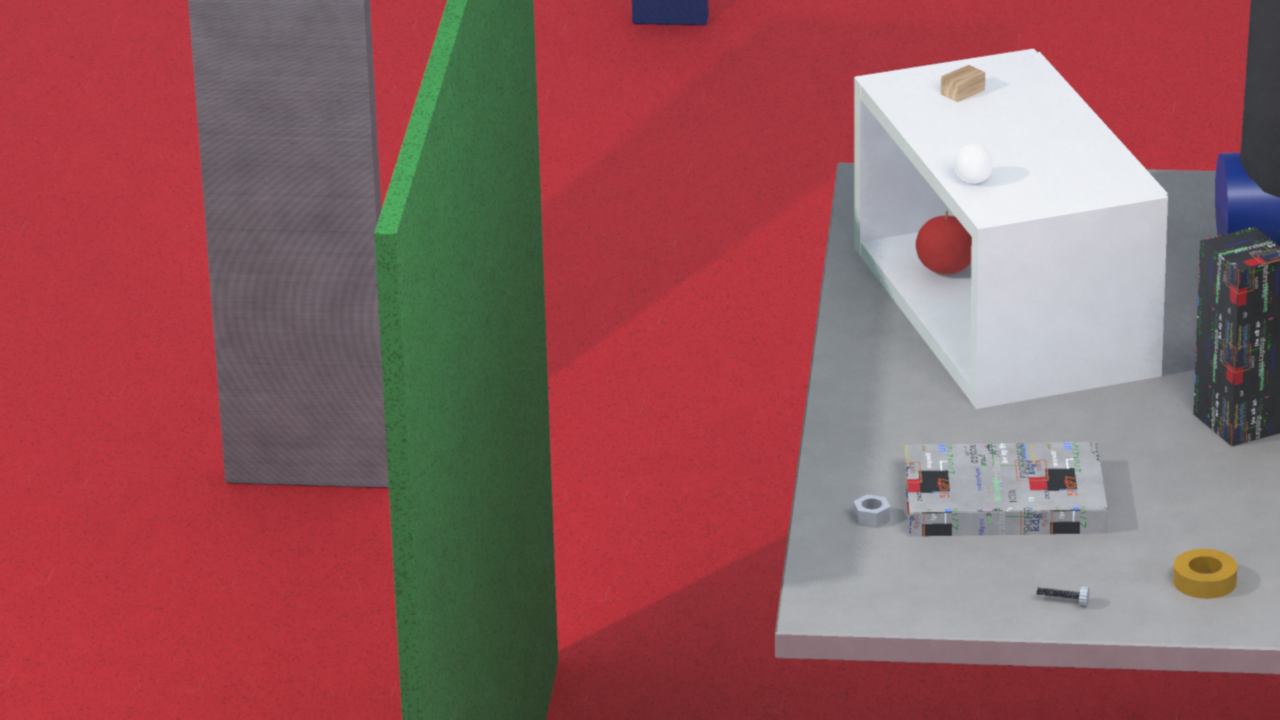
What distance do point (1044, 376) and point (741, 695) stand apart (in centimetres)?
91.8

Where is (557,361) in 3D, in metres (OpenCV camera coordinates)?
(-0.110, 0.002, 6.325)

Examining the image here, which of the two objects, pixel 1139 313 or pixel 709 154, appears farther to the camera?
pixel 709 154

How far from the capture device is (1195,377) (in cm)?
477.1

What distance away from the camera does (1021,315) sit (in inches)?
188.13

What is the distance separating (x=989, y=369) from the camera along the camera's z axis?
15.740 ft

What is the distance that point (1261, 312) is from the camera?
4.67 m

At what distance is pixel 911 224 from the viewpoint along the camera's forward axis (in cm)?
511.2

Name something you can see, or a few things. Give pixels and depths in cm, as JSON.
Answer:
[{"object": "block", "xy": [962, 83], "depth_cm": 496.1}, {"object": "bolt", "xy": [1067, 594], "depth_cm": 448.0}]

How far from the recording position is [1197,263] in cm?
507.8

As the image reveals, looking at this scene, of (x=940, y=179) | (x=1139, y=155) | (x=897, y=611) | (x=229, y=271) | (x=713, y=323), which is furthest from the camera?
(x=1139, y=155)

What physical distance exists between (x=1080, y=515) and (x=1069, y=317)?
286mm

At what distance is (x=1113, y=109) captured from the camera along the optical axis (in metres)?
6.95

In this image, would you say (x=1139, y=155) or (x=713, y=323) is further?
(x=1139, y=155)

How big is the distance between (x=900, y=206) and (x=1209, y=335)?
0.49m

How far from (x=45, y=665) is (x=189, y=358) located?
0.76 metres

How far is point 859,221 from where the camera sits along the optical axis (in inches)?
200.48

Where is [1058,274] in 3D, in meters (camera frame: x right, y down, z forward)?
(0.421, -0.086, 4.769)
